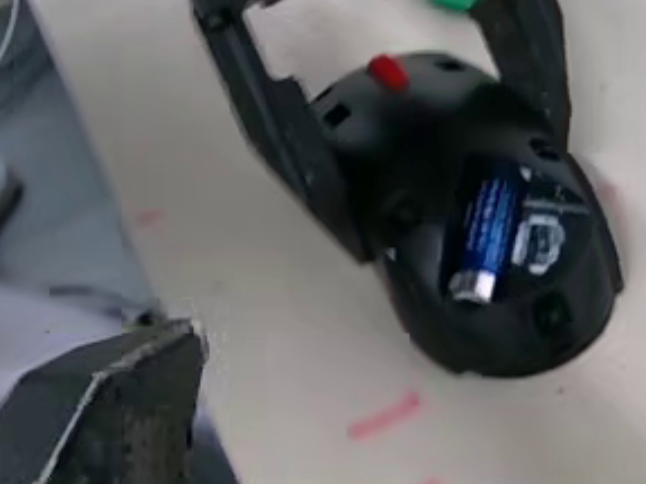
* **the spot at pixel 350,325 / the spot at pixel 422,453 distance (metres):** 0.04
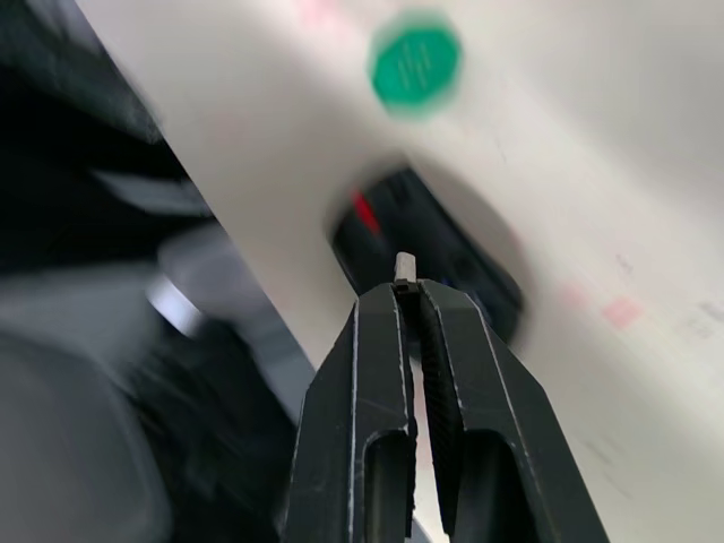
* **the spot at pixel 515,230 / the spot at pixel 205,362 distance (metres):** 0.29
